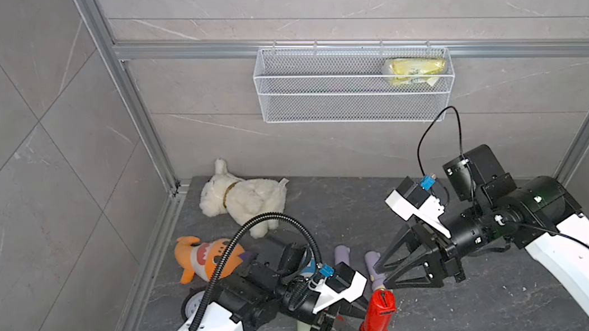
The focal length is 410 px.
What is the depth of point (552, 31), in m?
0.924
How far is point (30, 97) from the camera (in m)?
0.723
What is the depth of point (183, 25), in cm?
90.9
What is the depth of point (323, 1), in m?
0.868
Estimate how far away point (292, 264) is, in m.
0.605
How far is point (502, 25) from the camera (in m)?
0.907
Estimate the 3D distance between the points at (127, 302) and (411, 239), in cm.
81.2
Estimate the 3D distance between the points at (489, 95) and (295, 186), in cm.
59.2
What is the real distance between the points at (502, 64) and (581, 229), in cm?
64.8
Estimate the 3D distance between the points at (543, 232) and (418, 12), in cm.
63.0
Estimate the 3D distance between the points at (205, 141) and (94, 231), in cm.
38.4
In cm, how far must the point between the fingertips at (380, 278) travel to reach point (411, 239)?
7.2
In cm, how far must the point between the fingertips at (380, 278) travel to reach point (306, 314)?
12.9
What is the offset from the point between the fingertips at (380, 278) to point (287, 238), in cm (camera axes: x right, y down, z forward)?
-13.2, -5.4, 2.2
